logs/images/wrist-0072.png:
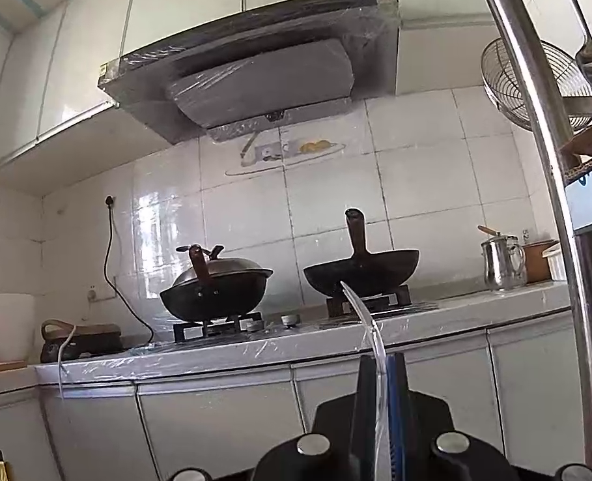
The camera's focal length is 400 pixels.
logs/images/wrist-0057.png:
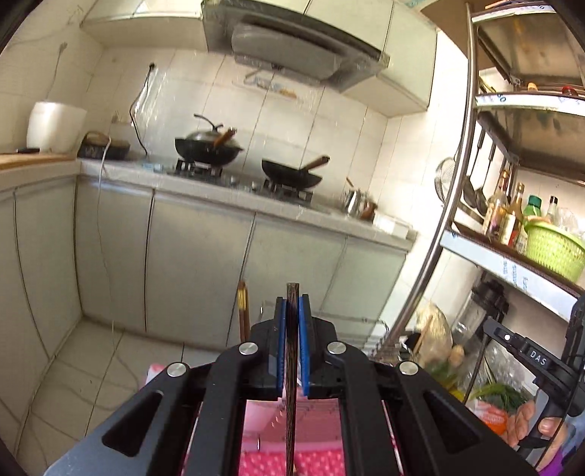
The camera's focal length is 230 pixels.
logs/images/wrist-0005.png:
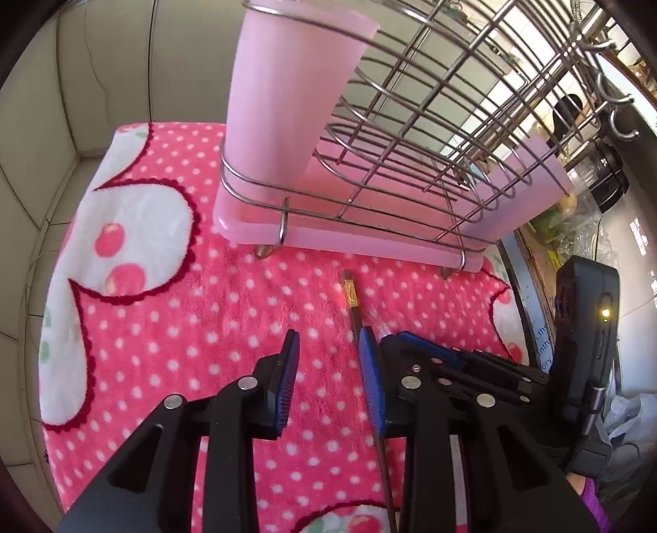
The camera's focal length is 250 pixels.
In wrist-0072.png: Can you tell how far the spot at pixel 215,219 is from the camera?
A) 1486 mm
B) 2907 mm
A)
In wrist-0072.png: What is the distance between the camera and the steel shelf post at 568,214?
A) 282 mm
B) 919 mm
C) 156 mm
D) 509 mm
A)
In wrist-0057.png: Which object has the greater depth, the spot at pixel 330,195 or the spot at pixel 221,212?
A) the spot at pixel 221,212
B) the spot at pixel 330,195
B)
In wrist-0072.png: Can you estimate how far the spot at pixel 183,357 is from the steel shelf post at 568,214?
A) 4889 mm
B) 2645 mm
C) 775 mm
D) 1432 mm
C)
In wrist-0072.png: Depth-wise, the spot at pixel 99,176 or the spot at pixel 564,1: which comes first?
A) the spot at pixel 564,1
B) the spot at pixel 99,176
A)
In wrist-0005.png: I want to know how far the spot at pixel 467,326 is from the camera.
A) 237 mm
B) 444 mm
A)
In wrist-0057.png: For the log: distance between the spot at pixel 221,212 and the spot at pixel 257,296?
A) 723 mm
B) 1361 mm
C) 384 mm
C)
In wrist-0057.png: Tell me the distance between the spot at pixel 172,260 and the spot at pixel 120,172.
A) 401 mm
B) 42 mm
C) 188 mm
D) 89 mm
A)
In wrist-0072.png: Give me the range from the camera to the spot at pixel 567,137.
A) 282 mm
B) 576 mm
A)
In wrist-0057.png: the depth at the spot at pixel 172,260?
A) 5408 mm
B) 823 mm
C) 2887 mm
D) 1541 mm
B)
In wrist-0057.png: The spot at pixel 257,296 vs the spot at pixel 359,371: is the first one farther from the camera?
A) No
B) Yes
B)
